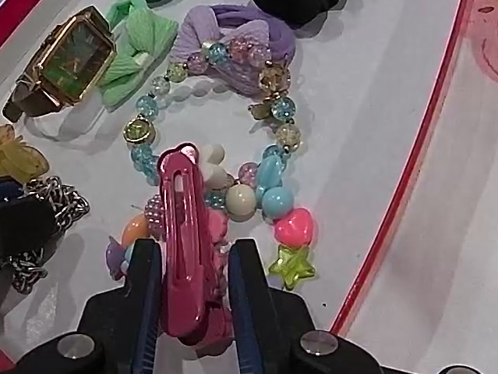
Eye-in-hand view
(1) If you scatter-plot the objects' pixel coordinates on matplotlib's default y-up axes without inverting them, which of the pink hair clip or the gold watch is plotted lower?
Solution: the gold watch
(2) Would moving the pink hair clip rightward in the camera view bring it horizontally closer to the gold watch?
Solution: no
(3) The gold watch should sit in the middle of the final image. Trimming is not allowed, only adding canvas: which side, left or right?
Solution: left
